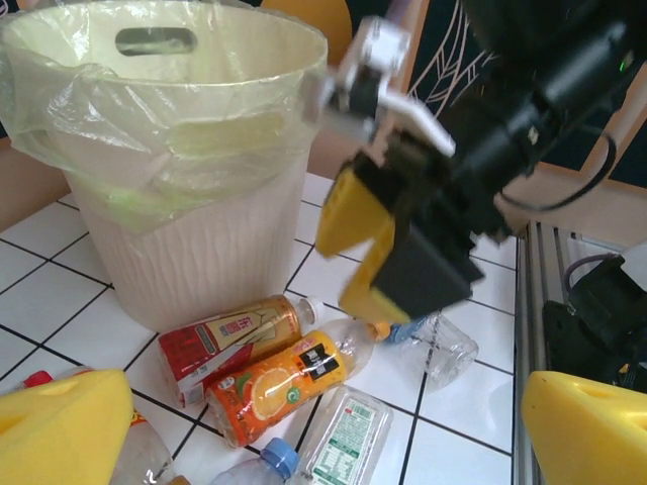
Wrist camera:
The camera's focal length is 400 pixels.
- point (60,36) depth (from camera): 36.5 centimetres
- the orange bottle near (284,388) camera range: 36.8 centimetres
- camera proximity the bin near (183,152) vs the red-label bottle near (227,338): the bin
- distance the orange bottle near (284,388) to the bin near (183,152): 22.5 centimetres
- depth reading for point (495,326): 52.4 centimetres
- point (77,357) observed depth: 42.6 centimetres
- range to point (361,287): 21.2 centimetres
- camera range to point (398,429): 40.4 centimetres
